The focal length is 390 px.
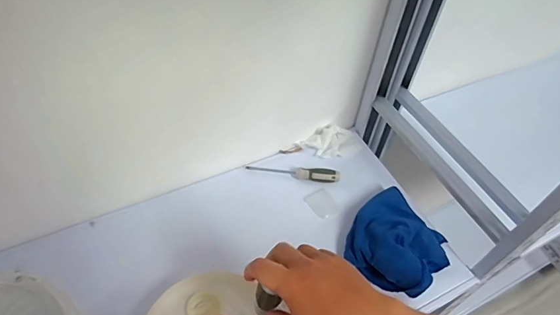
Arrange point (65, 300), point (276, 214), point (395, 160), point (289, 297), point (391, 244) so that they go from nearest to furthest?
1. point (289, 297)
2. point (65, 300)
3. point (391, 244)
4. point (276, 214)
5. point (395, 160)

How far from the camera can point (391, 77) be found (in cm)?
80.5

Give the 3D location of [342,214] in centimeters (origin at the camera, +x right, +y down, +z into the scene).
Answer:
(12.3, 11.4, 77.5)

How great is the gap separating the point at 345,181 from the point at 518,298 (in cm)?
151.7

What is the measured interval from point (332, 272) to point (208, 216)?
1.370 feet

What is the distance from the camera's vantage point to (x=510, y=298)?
5.932ft

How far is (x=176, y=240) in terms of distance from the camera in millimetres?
719

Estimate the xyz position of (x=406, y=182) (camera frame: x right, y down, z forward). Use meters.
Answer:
(0.325, 0.065, 1.001)

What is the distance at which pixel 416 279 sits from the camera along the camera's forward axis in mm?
629

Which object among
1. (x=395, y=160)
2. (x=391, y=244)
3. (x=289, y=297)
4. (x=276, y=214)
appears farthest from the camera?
(x=395, y=160)

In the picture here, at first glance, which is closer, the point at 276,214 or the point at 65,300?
the point at 65,300

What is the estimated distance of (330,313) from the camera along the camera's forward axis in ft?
1.16

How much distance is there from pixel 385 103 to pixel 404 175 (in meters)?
0.26

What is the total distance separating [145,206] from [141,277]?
13.3cm

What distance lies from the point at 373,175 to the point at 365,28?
0.965 feet

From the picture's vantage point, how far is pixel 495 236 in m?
0.64

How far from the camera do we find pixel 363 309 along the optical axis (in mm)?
352

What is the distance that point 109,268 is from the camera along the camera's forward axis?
65.1 cm

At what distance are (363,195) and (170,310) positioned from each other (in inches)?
16.63

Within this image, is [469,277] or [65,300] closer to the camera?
[65,300]

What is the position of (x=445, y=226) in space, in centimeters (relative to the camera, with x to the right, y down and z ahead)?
(40.4, 17.0, 95.2)

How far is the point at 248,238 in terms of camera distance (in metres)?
0.75

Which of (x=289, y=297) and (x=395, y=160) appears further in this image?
(x=395, y=160)
